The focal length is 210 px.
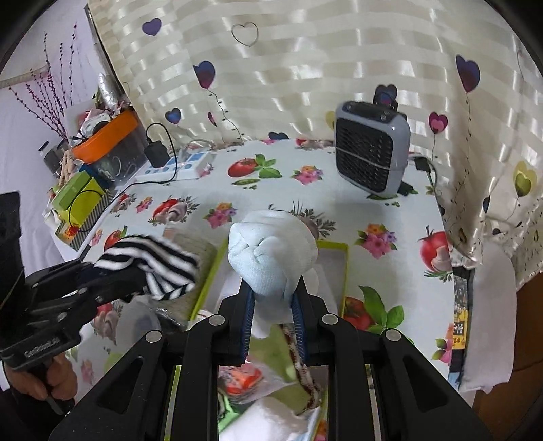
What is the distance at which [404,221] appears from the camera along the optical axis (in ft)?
0.83

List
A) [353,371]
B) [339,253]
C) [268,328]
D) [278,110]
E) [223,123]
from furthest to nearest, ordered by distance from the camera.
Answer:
[223,123], [278,110], [339,253], [268,328], [353,371]

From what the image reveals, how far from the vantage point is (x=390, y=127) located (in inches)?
7.74

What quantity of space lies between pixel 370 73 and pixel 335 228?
28.2 cm

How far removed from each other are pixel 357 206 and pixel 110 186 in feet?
2.33

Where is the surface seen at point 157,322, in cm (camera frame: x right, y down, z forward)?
(-11.8, 9.9, 18.0)

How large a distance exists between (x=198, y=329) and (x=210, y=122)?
519mm

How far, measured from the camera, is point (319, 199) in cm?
31.7

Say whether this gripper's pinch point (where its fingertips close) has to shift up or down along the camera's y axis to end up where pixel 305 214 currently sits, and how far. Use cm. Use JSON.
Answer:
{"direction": "up", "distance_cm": 5.6}

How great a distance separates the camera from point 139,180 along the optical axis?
1.676ft

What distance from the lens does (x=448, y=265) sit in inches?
7.33

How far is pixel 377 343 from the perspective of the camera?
6.4cm

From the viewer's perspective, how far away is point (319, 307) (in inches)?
3.52

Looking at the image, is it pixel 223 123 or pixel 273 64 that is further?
pixel 223 123

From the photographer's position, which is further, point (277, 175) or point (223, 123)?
point (223, 123)

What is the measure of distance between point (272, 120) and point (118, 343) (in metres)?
0.48

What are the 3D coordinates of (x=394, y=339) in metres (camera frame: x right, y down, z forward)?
(0.048, 0.043, 0.062)

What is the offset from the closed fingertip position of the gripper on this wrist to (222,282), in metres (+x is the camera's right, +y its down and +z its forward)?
(-0.061, 0.032, 0.123)

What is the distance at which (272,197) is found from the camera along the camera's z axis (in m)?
0.34

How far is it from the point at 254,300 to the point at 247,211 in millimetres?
239

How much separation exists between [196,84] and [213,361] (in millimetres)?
504

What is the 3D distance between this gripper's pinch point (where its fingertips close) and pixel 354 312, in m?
0.13

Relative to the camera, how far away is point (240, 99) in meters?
0.38

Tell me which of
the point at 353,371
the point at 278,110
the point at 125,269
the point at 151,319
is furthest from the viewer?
the point at 278,110

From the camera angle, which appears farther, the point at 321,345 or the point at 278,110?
the point at 278,110

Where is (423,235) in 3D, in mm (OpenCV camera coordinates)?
(211, 11, 231)

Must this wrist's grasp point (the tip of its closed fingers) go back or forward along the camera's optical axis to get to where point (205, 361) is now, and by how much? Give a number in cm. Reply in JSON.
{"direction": "back", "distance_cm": 7.3}
